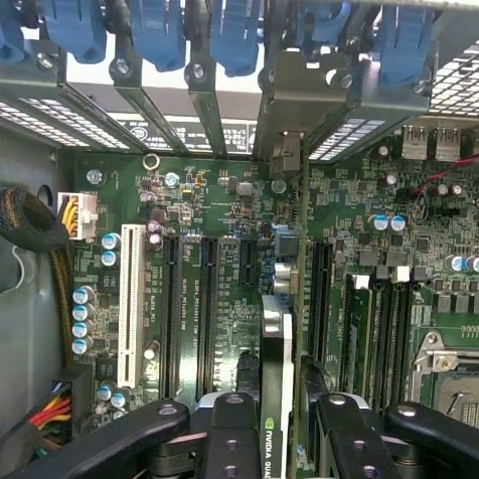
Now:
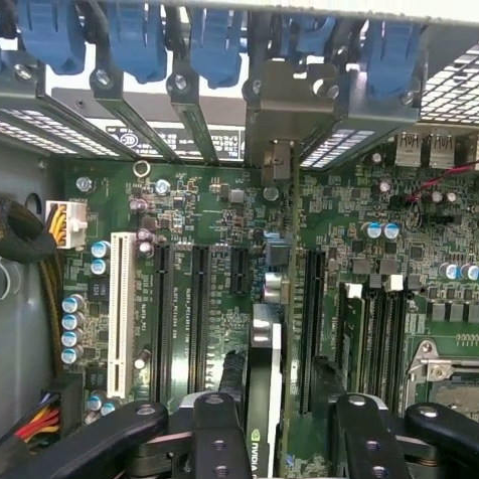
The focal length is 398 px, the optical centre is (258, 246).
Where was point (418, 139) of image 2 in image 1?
[424, 132]
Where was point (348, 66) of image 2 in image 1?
[361, 56]
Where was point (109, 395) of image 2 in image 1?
[119, 386]
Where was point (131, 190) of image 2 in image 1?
[140, 183]
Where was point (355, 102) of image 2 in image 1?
[368, 91]
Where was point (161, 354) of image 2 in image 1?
[170, 345]
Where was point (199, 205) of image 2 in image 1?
[208, 198]
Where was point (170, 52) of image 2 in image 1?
[188, 42]
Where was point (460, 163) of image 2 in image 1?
[466, 156]
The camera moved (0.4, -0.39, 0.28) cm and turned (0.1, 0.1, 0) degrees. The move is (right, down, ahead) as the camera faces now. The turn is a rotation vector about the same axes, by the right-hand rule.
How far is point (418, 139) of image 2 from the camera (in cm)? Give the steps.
In image 1: (424, 132)
Lens distortion: small
With the camera's turn undone = (424, 132) rotated by (-0.1, -0.1, 0) degrees = (423, 133)
Parallax in y = 133 - 139 = -6 px, too small to triangulate
Estimated depth ≈ 20.2 cm
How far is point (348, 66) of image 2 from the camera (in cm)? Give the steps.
In image 1: (361, 56)
Lens distortion: small
With the camera's turn undone = (361, 56) rotated by (-0.1, -0.1, 0) degrees = (360, 57)
Parallax in x = 360 - 348 = 12 px
Pixels from centre = 360 - 258 = 102 px
Depth = (focal length · move right - pixels from centre · move ahead) / parallax = (398 · 0.4 - 102 · 0.28) / 12 = (159.2 - 28.56) / 12 = 130.64 / 12 = 10.9 cm
